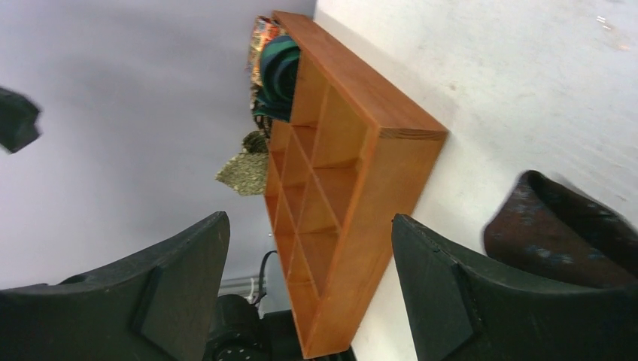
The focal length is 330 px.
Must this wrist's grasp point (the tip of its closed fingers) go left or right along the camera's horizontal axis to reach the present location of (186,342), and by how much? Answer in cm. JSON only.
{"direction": "left", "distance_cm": 3.7}

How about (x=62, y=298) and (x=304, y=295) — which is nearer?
(x=62, y=298)

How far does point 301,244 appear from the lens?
0.33 m

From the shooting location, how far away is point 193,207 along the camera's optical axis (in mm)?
619

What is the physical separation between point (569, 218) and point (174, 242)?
0.14m

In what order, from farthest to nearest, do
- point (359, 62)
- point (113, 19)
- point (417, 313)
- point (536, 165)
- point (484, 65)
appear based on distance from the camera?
point (113, 19) > point (359, 62) > point (484, 65) > point (536, 165) > point (417, 313)

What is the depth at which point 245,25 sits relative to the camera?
462 millimetres

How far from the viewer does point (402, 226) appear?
0.13 metres

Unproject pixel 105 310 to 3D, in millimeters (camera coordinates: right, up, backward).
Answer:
(-40, -24, -61)

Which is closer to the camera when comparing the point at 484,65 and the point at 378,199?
the point at 484,65

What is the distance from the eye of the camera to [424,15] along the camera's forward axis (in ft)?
0.72

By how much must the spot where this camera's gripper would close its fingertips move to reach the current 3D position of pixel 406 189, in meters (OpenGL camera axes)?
(0.063, 0.012, -0.070)

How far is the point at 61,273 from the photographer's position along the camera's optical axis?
614 mm

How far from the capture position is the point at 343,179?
29.0cm

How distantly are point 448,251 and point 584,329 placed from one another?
0.05 metres

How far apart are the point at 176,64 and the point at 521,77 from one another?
448 mm

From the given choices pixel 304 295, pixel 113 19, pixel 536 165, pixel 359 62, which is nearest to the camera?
pixel 536 165

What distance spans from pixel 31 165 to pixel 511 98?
2.038 ft

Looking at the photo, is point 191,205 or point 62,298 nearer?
point 62,298

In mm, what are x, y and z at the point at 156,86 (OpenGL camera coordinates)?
(-235, 137, -476)

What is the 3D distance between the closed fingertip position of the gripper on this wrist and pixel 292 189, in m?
0.26

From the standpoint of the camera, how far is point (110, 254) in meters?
0.62

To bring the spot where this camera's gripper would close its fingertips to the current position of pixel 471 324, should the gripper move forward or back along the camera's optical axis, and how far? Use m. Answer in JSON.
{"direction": "back", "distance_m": 0.074}

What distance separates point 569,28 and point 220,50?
43.7 centimetres

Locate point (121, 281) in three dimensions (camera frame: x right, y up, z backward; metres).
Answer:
(-0.042, -0.022, -0.070)

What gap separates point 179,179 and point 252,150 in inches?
5.99

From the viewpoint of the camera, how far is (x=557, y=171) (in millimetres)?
137
